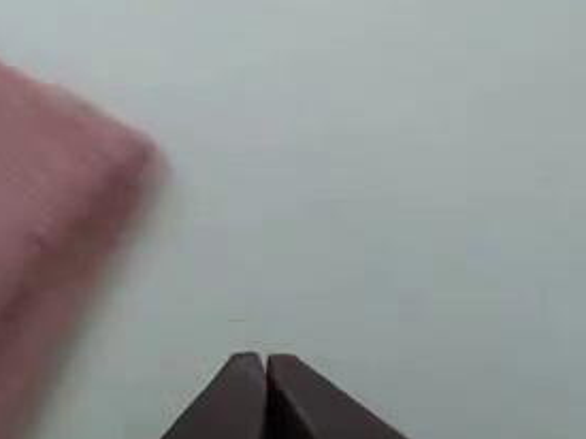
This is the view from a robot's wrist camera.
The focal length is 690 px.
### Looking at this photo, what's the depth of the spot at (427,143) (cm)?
17 centimeters from the camera.

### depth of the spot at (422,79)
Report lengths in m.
About 0.18 meters from the camera.

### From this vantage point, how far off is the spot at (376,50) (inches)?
Estimated at 7 inches.

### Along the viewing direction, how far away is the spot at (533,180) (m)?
Roughly 0.18 meters.

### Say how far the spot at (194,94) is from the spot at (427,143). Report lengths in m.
approx 0.06 meters

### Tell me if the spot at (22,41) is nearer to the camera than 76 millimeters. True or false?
false

